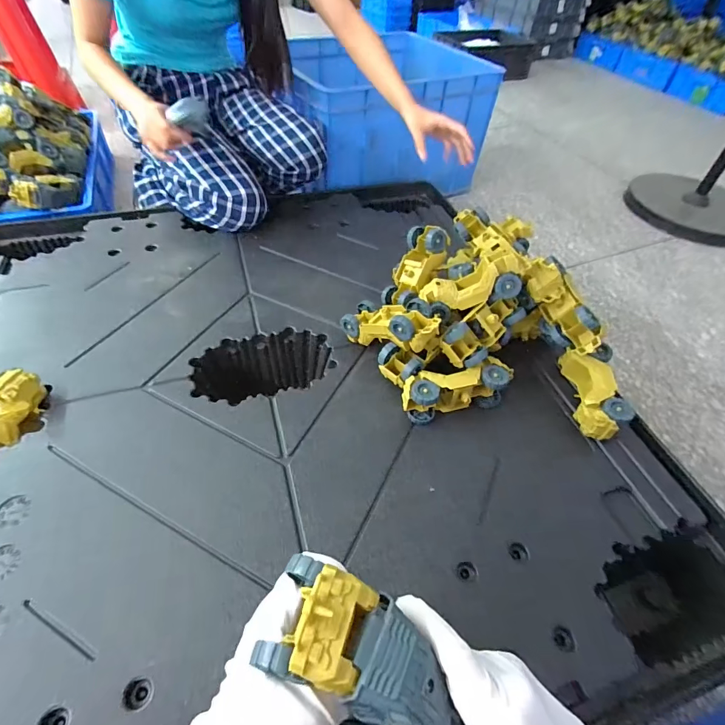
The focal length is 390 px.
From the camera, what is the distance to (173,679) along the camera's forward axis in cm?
38.3

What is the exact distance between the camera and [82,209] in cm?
90.5

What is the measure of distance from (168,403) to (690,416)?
3.006ft

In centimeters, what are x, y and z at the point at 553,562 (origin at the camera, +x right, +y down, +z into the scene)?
(22.9, 24.0, 46.6)

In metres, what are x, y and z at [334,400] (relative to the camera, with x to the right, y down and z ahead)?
(-0.042, 0.058, 0.593)

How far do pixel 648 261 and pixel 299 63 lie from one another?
3.770 ft

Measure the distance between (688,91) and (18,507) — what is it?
2752mm

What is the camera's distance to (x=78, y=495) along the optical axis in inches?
18.91

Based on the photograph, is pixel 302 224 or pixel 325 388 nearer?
pixel 325 388

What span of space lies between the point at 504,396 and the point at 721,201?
1.086 m

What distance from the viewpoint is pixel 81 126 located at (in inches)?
41.04

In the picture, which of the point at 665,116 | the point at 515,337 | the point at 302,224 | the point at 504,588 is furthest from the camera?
the point at 665,116

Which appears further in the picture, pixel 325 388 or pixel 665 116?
pixel 665 116

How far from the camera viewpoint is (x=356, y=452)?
0.543 m

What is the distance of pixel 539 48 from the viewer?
208.7cm

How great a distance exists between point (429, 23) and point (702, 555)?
109.40 inches

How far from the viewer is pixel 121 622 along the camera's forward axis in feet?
1.318

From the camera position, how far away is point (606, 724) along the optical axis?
1.222ft

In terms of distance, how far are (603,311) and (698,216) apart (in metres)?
0.596

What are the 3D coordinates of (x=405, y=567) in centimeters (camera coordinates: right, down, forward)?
(5.0, 23.7, 44.9)

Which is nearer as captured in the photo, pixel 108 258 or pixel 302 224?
pixel 108 258

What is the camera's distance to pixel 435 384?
1.829 feet

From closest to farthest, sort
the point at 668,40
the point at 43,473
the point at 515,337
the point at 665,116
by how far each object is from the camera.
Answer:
the point at 43,473 < the point at 515,337 < the point at 665,116 < the point at 668,40
